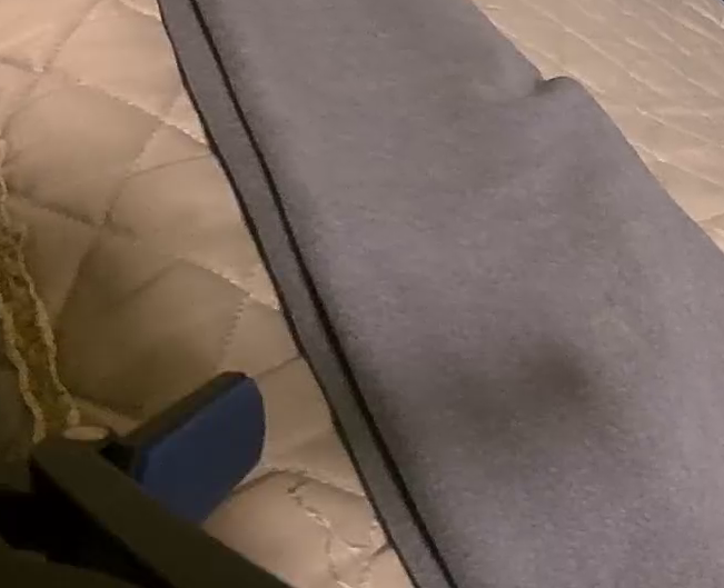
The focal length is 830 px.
the point at (x=331, y=416) z-depth - 20 cm
the point at (x=113, y=155) depth - 23 cm
the point at (x=409, y=556) or the point at (x=535, y=220) farther away - the point at (x=535, y=220)
